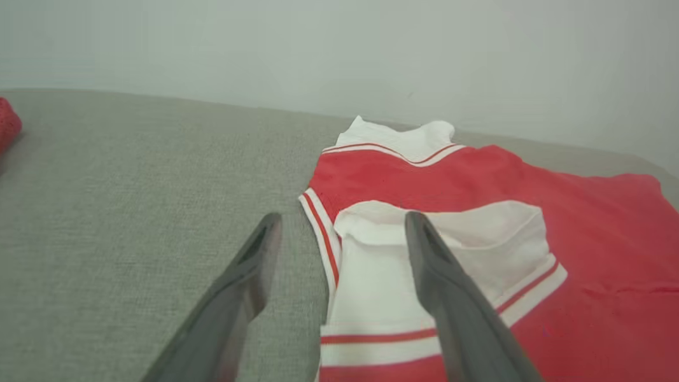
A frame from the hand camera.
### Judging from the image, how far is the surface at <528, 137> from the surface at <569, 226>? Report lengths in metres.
Roughly 0.47 m.

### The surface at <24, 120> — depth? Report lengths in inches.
It's about 11 in away.

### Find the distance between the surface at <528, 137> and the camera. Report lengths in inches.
Roughly 26 in from the viewpoint.

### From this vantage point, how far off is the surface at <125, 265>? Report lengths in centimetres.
I'd say 17 cm.

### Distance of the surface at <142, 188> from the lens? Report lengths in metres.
I'd estimate 0.22 m.

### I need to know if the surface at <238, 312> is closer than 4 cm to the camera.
No

